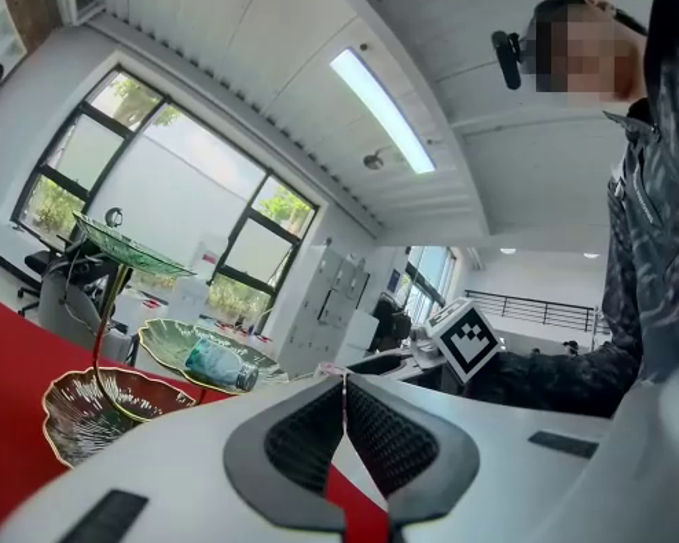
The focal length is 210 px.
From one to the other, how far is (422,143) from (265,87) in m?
1.76

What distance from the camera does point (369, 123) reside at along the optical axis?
183.0cm

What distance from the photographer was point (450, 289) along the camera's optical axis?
5299 mm

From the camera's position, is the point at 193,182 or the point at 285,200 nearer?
the point at 193,182

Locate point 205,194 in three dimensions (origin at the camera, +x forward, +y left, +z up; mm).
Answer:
(2279, 1688, 966)

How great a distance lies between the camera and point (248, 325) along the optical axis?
2727mm

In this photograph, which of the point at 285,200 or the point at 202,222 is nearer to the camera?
the point at 202,222

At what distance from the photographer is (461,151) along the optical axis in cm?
147.1

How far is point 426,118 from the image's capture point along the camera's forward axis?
152.4cm

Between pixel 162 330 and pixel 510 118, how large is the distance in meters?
2.24

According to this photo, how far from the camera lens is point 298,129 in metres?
2.24

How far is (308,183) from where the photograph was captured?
2802 mm

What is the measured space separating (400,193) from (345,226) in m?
1.02

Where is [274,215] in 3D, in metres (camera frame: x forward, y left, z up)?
(2.862, 0.938, 0.809)

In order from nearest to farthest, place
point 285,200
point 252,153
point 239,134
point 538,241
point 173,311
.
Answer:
point 173,311
point 538,241
point 239,134
point 252,153
point 285,200

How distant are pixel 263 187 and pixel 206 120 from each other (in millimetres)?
1177

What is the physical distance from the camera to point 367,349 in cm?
326.2

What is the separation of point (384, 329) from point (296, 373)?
1637 millimetres

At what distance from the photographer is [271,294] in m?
2.96

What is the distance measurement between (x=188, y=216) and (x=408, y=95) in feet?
8.77

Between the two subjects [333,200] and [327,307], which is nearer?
[327,307]

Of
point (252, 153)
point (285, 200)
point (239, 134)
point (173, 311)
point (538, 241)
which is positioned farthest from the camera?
point (285, 200)

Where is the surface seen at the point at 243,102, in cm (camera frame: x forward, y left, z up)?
(198.4, 116.8, 204.8)
